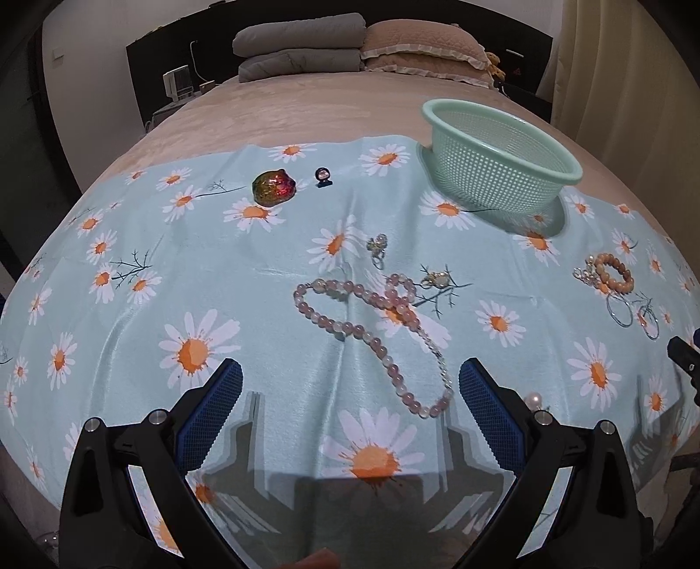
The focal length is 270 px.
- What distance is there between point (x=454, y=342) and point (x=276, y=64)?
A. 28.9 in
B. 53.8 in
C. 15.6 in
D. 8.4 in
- B
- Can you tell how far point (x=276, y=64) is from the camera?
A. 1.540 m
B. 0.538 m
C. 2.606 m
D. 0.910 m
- D
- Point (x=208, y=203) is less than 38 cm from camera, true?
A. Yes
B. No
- A
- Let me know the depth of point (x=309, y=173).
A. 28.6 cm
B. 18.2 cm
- A
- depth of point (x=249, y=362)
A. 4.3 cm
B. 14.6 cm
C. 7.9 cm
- B
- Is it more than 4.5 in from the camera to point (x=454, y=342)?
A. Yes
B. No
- A
